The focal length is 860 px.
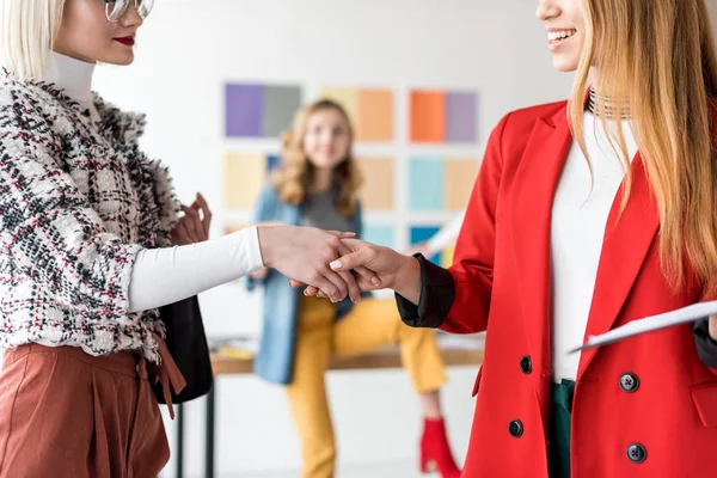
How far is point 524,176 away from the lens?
157cm

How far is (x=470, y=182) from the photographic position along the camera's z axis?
16.8ft

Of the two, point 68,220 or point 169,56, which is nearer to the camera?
point 68,220

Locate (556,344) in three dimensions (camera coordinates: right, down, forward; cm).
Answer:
(34, 18, 149)

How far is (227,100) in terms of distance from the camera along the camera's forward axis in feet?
15.5

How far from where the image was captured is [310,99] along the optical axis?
4832 mm

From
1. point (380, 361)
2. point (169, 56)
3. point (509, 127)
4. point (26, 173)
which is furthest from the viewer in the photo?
point (169, 56)

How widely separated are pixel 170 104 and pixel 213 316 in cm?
115

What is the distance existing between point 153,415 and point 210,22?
11.3 ft

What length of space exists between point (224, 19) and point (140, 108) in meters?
0.68

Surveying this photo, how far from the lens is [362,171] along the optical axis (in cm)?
492

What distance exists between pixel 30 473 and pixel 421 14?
415 cm

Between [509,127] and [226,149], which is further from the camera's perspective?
[226,149]

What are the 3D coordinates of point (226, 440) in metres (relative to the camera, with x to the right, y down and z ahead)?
(-0.71, 1.09, 4.67)

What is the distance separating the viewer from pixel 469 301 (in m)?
1.61

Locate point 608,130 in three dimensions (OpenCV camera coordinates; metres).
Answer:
(0.45, -0.19, 1.54)

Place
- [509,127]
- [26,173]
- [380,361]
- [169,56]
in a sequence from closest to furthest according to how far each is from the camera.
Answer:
[26,173]
[509,127]
[380,361]
[169,56]

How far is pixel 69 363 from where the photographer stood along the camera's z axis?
143cm

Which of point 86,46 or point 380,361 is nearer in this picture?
point 86,46

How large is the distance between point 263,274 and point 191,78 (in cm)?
157

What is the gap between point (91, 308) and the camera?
1390 mm

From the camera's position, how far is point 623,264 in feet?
4.60

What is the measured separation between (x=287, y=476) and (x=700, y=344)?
3624mm
